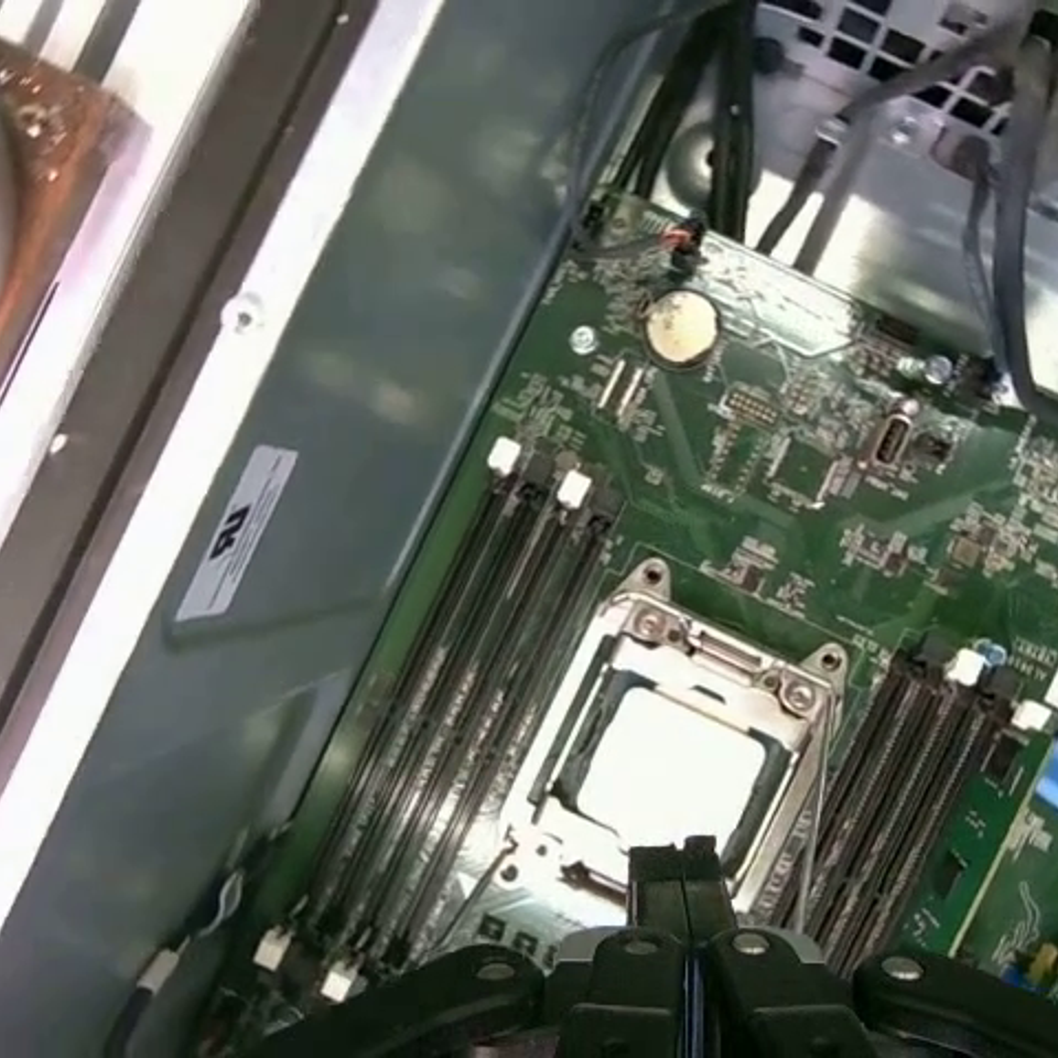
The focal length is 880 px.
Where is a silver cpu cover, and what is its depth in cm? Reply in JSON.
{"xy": [682, 732], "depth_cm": 23.9}
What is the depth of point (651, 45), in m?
0.243
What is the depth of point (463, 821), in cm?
24.7
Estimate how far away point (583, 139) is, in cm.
22.2
